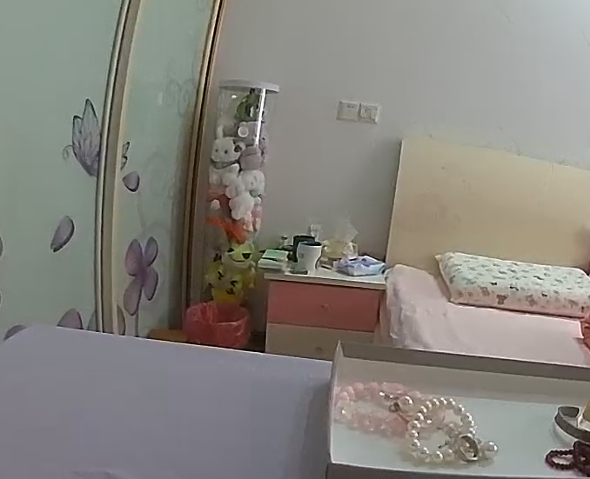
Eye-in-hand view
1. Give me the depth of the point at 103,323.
Depth: 1.57 meters.
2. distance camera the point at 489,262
The camera is 2.11 meters from the point at 489,262.
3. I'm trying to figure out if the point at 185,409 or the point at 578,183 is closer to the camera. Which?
The point at 185,409, by the look of it.
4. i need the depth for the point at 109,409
Roughly 0.39 meters.
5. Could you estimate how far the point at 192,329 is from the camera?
It's roughly 1.98 meters from the lens.
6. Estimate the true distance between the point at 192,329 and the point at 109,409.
Roughly 1.62 meters in a straight line.
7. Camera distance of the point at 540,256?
Looks like 2.19 meters.
